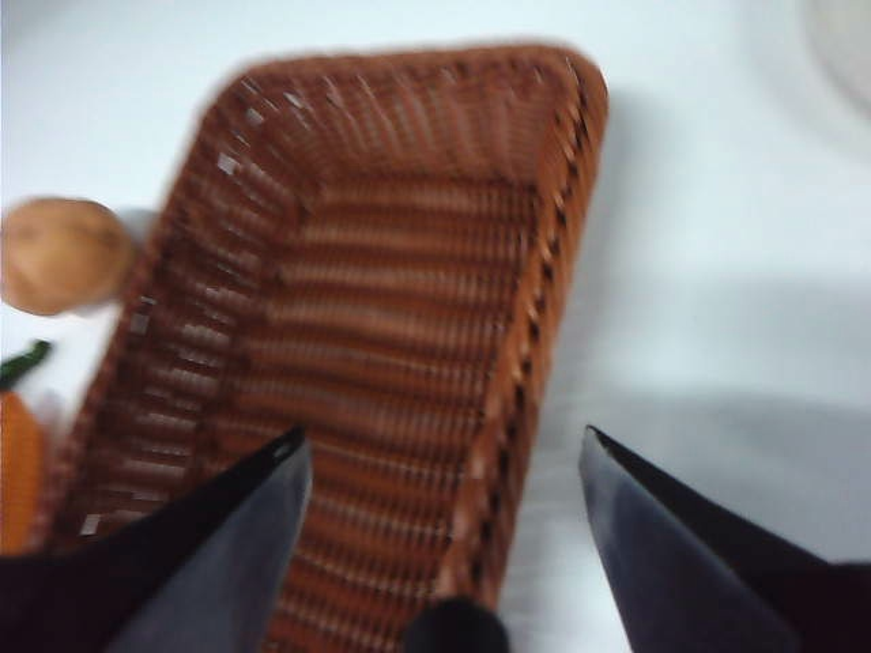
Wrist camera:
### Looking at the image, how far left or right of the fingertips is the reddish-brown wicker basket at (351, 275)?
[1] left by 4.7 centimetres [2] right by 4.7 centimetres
[1] left by 4.7 centimetres

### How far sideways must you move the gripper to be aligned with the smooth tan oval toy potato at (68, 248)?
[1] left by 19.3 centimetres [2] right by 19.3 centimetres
[1] left by 19.3 centimetres

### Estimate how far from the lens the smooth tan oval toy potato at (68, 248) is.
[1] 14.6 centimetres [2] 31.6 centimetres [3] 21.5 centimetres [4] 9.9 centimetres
[2] 31.6 centimetres

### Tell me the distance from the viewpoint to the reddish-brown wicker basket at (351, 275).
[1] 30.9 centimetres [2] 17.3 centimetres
[1] 30.9 centimetres

